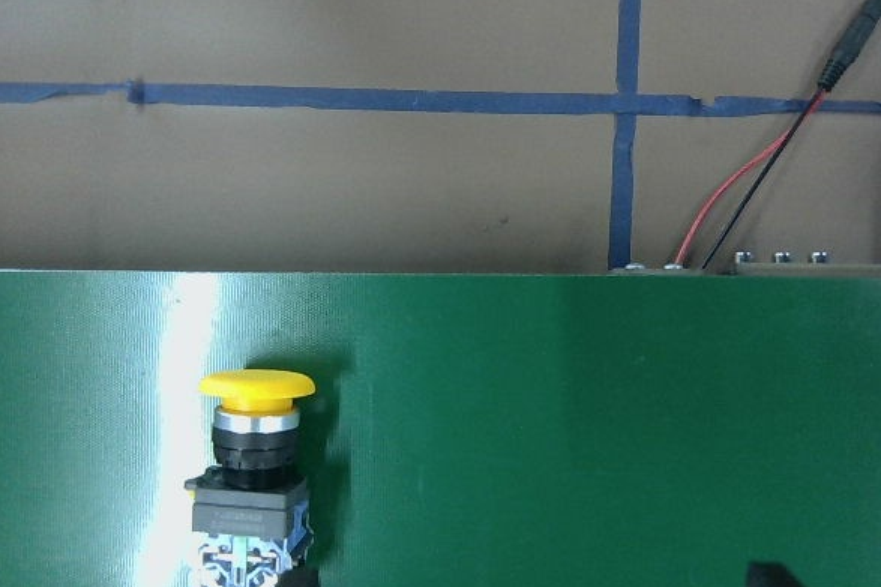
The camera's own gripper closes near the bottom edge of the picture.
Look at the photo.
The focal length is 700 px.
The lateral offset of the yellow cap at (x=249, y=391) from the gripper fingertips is 93 mm left.
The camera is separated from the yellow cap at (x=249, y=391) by 247 mm.
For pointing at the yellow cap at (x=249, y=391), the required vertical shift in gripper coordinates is up.
